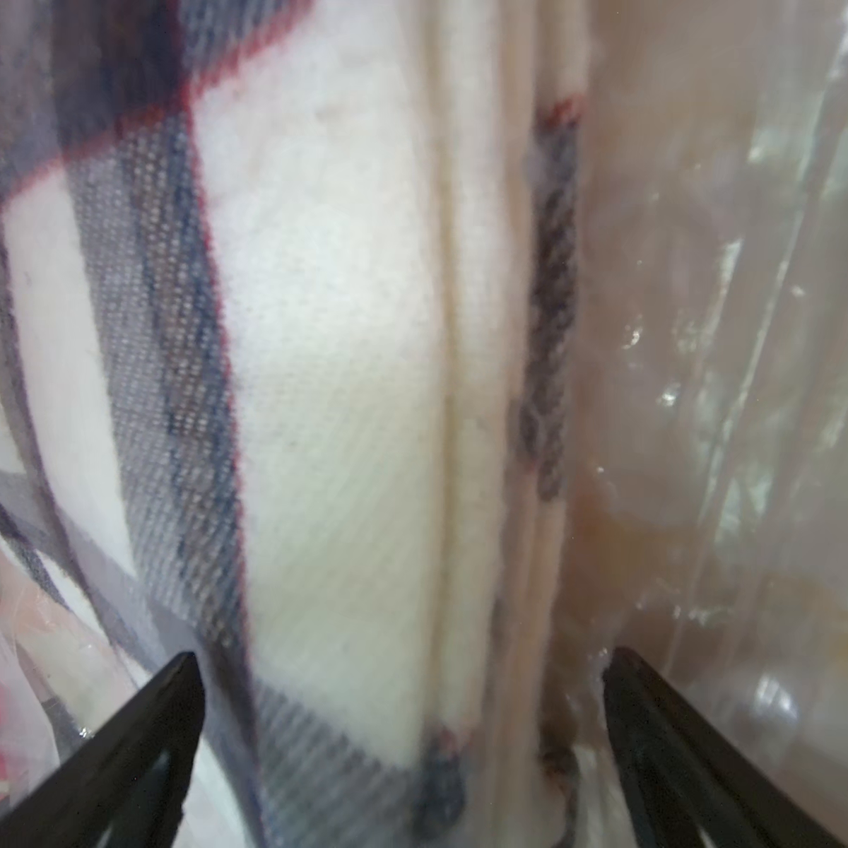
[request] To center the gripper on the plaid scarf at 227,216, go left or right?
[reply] Left
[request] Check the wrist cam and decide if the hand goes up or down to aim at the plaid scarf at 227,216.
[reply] Up
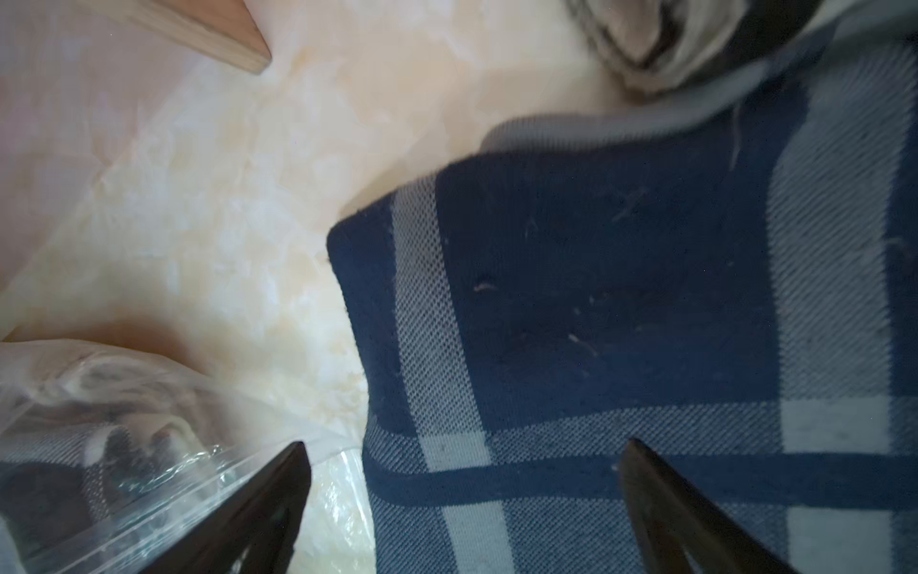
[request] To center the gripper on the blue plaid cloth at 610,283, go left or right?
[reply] Right
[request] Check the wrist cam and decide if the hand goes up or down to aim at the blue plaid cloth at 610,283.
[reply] Up
